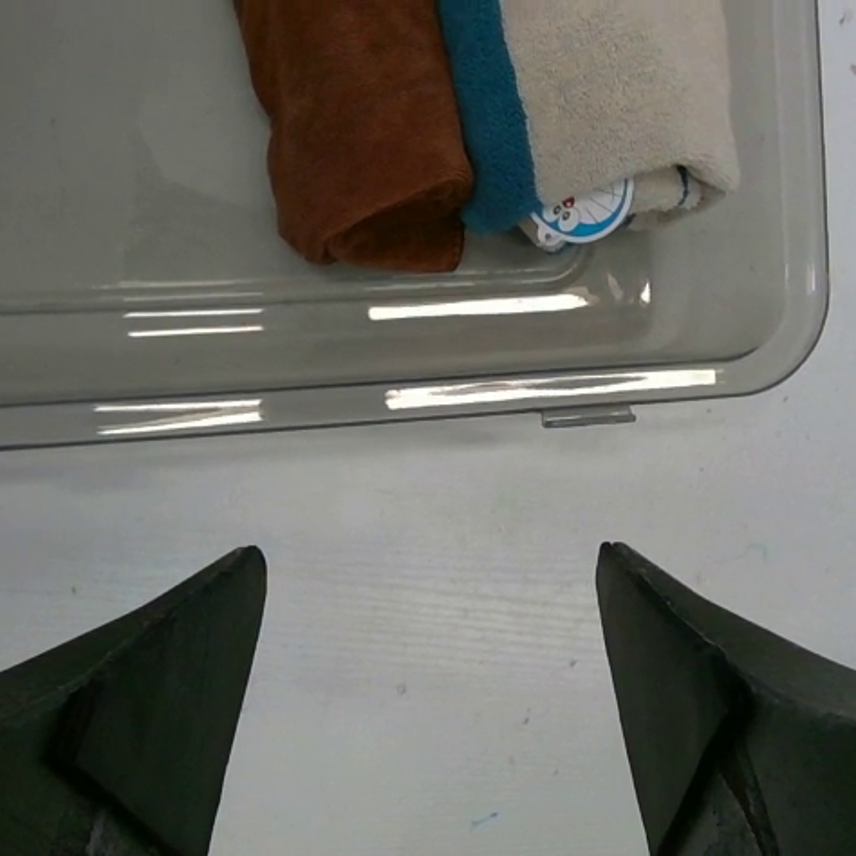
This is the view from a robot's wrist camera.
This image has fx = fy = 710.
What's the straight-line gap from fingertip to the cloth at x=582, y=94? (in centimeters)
Around 18.9 cm to the cloth at x=582, y=94.
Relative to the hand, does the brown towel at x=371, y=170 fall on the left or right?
From what I can see, left.
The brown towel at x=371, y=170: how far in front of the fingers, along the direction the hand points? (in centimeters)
Roughly 16.7 cm ahead of the tips.
